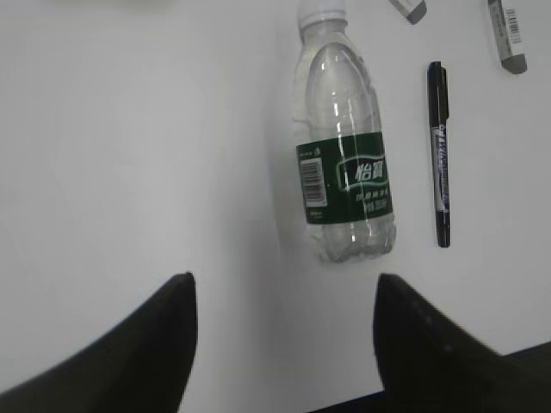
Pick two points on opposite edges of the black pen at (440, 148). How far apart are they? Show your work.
True span ≈ 13.8 cm
Edge pixels: (436, 62), (446, 247)
Span in pixels = √((446 - 436)² + (247 - 62)²) = 185 px
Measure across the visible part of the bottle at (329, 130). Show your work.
True span ≈ 5.6 cm
Edge pixels: (294, 135), (380, 123)
Span in pixels = √((380 - 294)² + (135 - 123)²) = 87 px
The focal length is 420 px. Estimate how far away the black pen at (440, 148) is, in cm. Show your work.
Depth = focal length · true span / span in pixels = 420 · 13.8 / 185 = 31.3 cm
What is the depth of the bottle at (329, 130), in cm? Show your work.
Depth = focal length · true span / span in pixels = 420 · 5.6 / 87 = 27.0 cm
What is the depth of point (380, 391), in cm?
32.7
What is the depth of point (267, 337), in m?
0.316
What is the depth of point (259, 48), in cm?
31.0
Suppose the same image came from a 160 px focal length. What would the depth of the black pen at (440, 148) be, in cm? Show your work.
Depth = focal length · true span / span in pixels = 160 · 13.8 / 185 = 11.9 cm
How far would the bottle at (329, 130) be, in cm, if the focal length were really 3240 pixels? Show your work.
Depth = focal length · true span / span in pixels = 3240 · 5.6 / 87 = 208.6 cm
